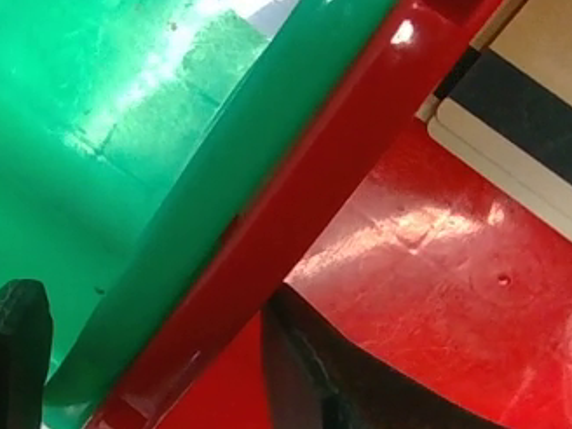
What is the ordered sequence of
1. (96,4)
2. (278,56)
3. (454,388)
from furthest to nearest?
(454,388) → (96,4) → (278,56)

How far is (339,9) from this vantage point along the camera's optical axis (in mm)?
99

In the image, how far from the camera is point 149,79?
7.34 inches

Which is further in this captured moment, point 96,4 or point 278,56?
point 96,4

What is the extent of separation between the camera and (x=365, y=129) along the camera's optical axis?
106mm

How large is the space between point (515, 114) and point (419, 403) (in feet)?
0.301

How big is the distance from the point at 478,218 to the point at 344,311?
0.136 ft

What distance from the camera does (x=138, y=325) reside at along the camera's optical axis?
12.5 cm

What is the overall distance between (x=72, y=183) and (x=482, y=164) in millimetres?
103

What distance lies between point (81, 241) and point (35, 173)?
23 millimetres

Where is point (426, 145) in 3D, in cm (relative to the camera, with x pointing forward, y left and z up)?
(17.9, -3.1, 1.6)

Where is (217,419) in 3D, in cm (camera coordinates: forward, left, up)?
(19.0, 1.8, -5.1)

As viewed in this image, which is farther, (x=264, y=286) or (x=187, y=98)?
(x=187, y=98)

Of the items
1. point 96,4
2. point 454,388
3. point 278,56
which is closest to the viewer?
point 278,56

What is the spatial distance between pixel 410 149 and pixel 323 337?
0.079 metres

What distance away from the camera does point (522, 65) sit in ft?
0.524

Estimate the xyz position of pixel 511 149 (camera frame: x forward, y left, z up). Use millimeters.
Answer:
(167, -47, 14)

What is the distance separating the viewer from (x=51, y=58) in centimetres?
19.0

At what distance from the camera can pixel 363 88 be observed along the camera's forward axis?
0.337 ft

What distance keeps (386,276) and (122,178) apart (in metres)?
0.072

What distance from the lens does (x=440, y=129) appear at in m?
0.169

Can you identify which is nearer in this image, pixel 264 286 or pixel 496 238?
pixel 264 286

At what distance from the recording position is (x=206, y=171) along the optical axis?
0.367 ft
